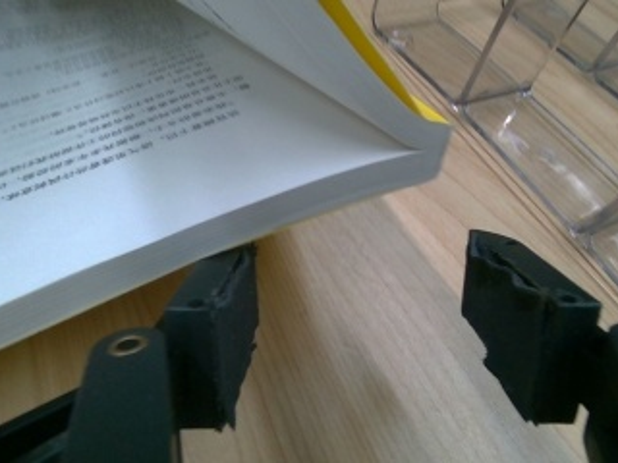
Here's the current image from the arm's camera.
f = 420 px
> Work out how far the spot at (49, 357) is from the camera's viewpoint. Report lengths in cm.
12 centimeters
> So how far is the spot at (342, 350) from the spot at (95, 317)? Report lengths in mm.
77 millimeters
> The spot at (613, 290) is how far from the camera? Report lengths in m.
0.15 meters
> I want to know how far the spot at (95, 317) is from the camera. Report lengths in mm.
130 millimeters
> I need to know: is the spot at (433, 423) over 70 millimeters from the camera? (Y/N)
Y
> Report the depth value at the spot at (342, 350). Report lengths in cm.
13 centimeters
